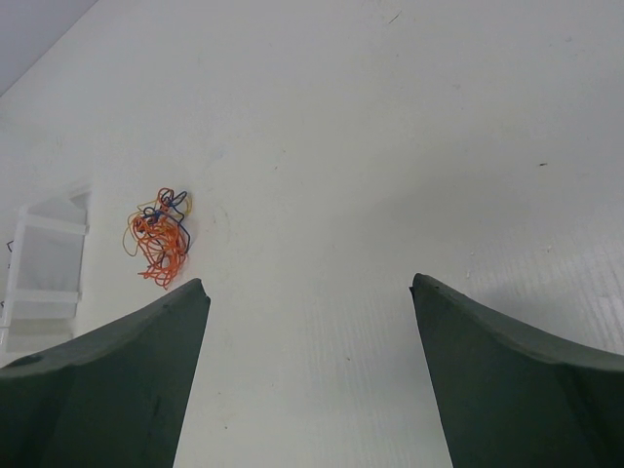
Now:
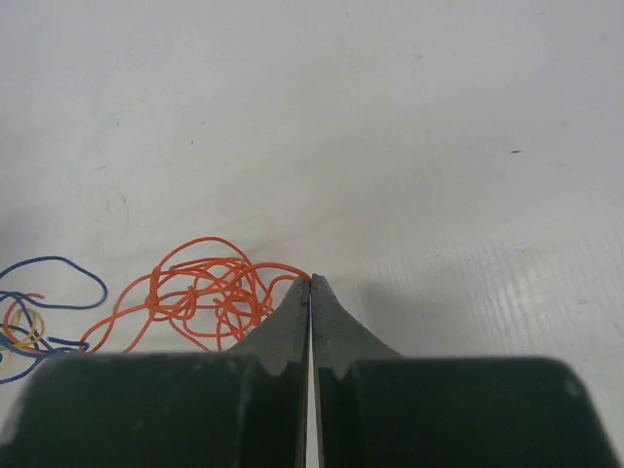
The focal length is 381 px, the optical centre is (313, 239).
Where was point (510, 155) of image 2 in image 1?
[537, 168]
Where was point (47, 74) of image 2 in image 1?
[170, 119]
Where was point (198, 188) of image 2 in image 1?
[281, 204]
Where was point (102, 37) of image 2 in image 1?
[209, 87]
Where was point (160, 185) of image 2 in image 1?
[252, 202]
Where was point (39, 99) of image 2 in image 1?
[165, 139]
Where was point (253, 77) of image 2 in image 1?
[323, 112]
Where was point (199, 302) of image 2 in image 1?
moved
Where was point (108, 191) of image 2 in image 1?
[215, 208]
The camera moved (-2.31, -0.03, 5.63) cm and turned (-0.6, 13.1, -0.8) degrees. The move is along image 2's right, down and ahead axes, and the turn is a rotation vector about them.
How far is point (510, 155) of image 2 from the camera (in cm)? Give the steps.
Same point in image 1: (537, 168)
Lens distortion: small
Without the rotation = (537, 168) rotated by (0.6, -13.1, 0.8) degrees = (433, 173)
Shift in x = 433 - 510 = -77 px
Pixels from centre = 433 - 313 = 120 px
Depth = (focal length * move right - pixels from centre * move ahead) / shift = (381 * (-2.31) - 120 * 5.63) / (-77) = (-880.11 - 675.6) / (-77) = -1555.71 / (-77) = 20.2 cm
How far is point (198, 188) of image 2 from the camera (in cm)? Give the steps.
Same point in image 1: (281, 204)
Lens distortion: small
Without the rotation = (281, 204) rotated by (0.6, -13.1, 0.8) degrees = (190, 197)
Shift in y = 197 - 188 = 9 px, too small to triangulate
Estimated depth ≈ 26.7 cm
